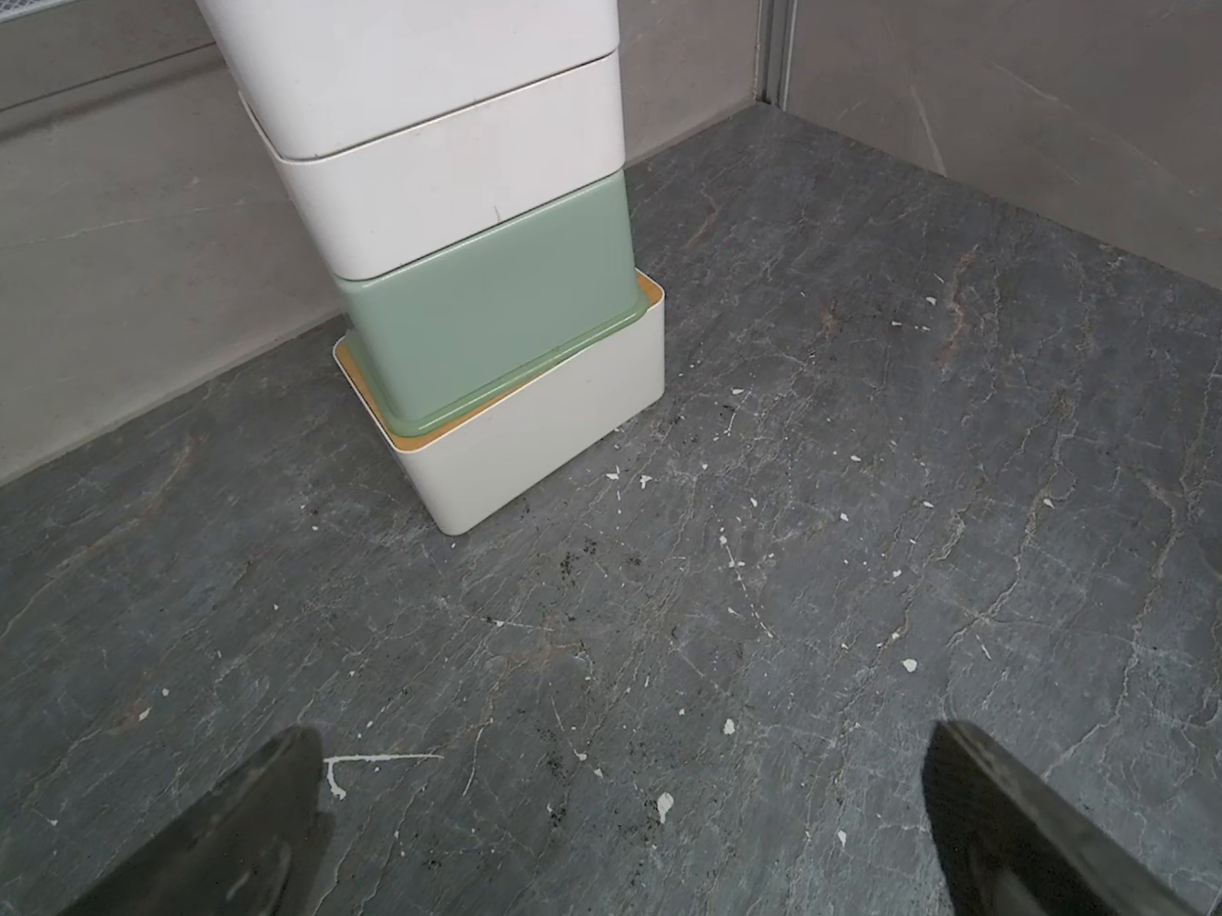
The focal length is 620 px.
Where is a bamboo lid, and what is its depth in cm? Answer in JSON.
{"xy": [422, 440], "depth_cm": 37.4}
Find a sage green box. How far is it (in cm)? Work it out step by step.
Position in the image: (501, 322)
Endpoints: (360, 364), (633, 258)
Size in the image = sqrt((633 - 360)**2 + (364 - 258)**2) = 293 px
Physical size ~ 17.6 cm
Distance from the camera = focal length * physical size / size in the image = 620 * 17.6 / 293 = 37.2 cm
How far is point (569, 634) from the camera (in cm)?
38.9
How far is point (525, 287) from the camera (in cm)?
36.5
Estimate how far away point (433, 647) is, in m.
0.392
